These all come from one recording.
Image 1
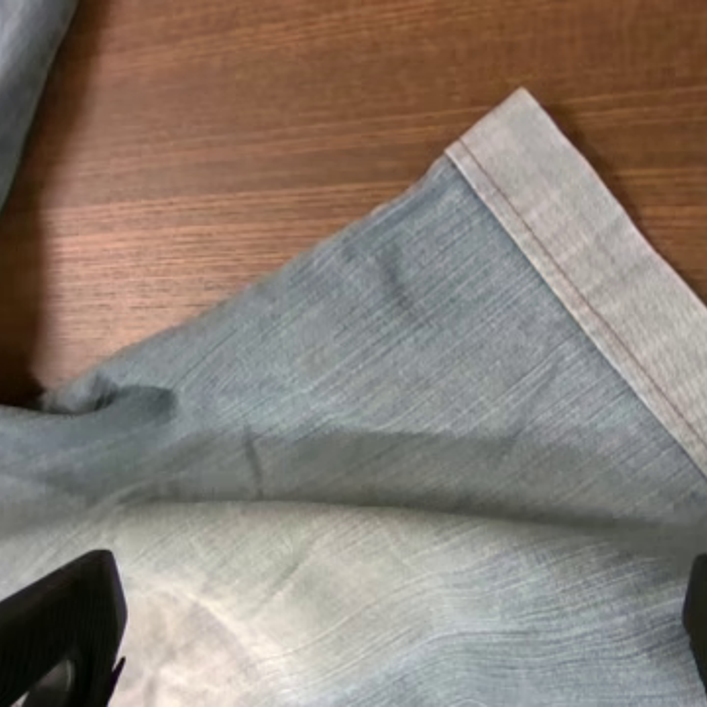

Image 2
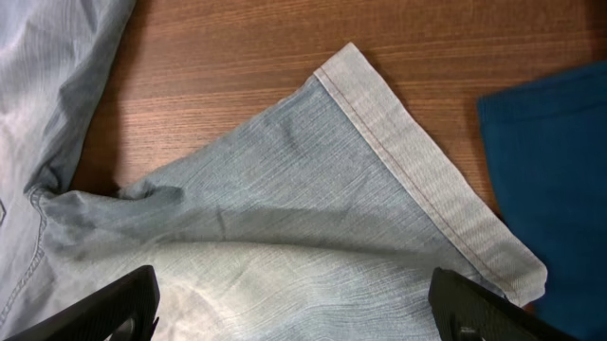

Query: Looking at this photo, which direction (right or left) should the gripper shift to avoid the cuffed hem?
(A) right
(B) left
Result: (B) left
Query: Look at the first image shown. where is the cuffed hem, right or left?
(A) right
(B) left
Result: (A) right
